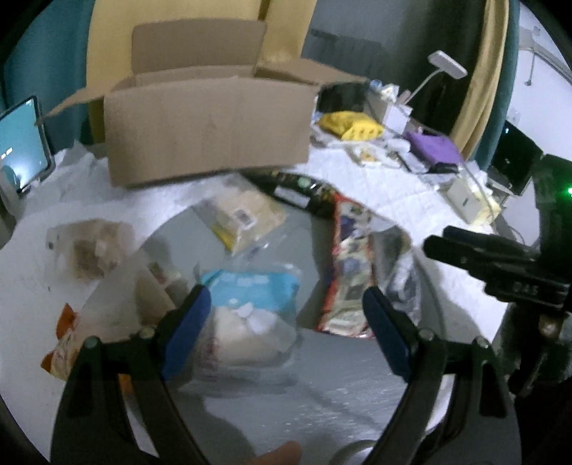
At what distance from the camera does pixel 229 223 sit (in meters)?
0.189

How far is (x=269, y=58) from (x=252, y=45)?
0.053 m

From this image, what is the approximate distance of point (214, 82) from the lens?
0.186m

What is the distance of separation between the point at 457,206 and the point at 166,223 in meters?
0.484

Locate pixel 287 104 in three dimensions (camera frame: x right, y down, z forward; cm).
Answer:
(0.4, -15.8, 24.2)

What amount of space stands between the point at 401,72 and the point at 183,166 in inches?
39.27

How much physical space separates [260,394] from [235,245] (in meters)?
0.122

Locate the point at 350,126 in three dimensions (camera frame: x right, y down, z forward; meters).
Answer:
(0.125, -0.199, 0.371)

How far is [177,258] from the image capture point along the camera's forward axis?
0.589 feet

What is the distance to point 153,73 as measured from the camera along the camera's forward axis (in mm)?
283

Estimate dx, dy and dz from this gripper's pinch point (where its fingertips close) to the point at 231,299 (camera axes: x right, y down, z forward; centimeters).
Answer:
(-3.3, 0.9, 0.2)

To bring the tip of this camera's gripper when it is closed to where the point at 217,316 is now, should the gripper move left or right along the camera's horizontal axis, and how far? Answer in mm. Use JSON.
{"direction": "left", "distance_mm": 40}

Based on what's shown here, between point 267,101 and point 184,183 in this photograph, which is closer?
point 267,101

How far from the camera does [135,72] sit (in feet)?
0.853

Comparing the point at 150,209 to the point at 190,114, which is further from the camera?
the point at 150,209

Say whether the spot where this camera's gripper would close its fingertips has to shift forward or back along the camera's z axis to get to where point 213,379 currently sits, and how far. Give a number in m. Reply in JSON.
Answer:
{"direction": "back", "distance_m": 0.031}

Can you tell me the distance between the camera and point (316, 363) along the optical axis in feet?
0.454

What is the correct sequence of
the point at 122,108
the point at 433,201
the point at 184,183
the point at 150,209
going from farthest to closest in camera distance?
the point at 433,201 → the point at 184,183 → the point at 150,209 → the point at 122,108

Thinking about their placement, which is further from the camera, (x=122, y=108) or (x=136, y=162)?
(x=136, y=162)

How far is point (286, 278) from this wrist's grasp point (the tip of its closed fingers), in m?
0.025

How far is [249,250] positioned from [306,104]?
202 millimetres

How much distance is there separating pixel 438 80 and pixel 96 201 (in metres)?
1.269

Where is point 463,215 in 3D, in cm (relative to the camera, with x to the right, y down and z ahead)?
(34.7, -2.9, 32.0)

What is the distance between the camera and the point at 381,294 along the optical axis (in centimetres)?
10.0

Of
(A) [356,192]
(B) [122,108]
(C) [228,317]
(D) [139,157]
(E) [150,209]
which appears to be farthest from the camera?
(A) [356,192]

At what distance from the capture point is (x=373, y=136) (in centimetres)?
40.9

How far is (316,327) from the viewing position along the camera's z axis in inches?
6.29
